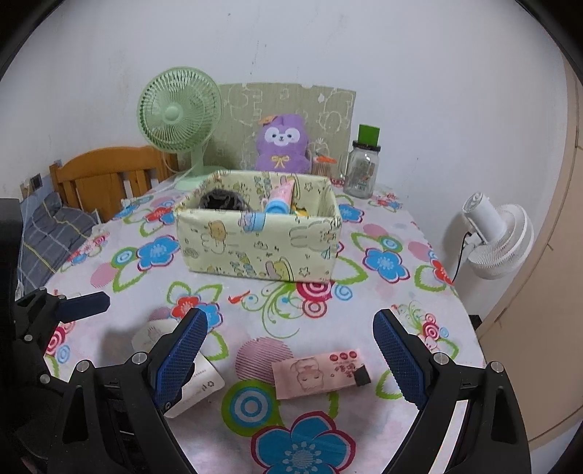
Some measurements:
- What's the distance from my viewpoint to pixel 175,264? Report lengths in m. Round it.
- 0.31 meters.
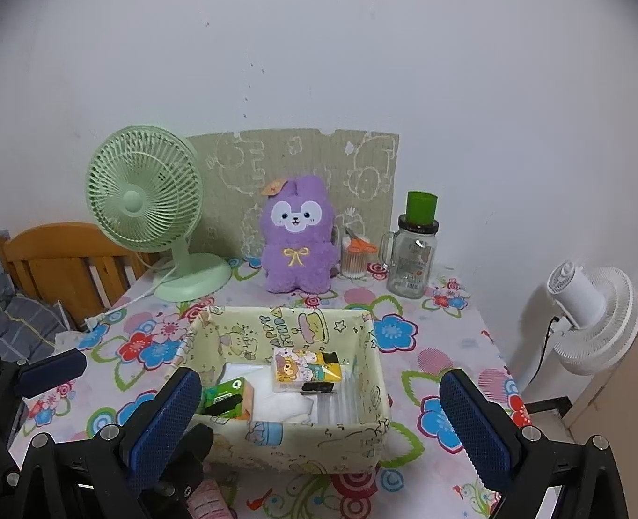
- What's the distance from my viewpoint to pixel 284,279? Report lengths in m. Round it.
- 0.51 meters.
